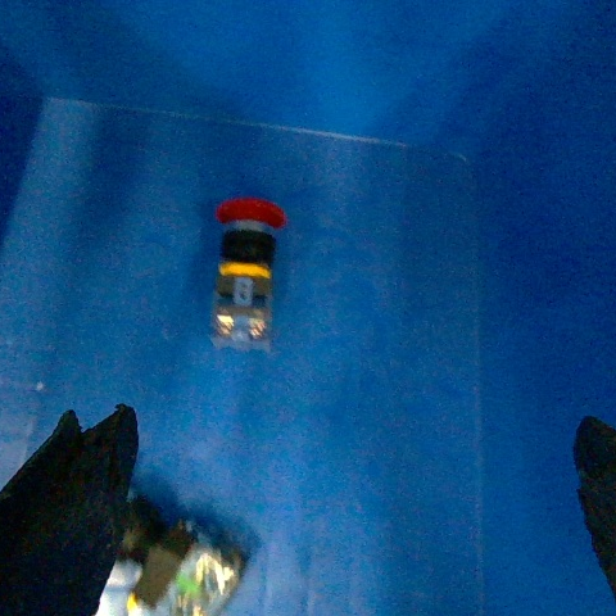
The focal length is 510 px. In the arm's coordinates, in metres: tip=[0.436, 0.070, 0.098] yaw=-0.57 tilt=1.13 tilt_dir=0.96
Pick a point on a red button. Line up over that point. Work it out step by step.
Red button: at (247, 271)
Going straight down, the gripper lands at: (294, 571)
Error right in the image ~ -0.035 m
Error up in the image ~ 0.142 m
Image right, in the arm's axes = (cos(yaw), sin(yaw)) = (cos(-0.57), sin(-0.57)) = (0.842, -0.540)
Image up, in the arm's axes = (-sin(yaw), cos(yaw)) = (0.540, 0.842)
Move = error right * image right + error up * image up = -0.035 * (0.842, -0.540) + 0.142 * (0.540, 0.842) = (0.047, 0.138) m
New position = tip + move = (0.436, 0.070) + (0.047, 0.138) = (0.483, 0.208) m
Distance to move = sqrt(0.047**2 + 0.138**2) = 0.146 m
Lined up before moving (within 0.02 m)? 0.146 >= 0.02, so no
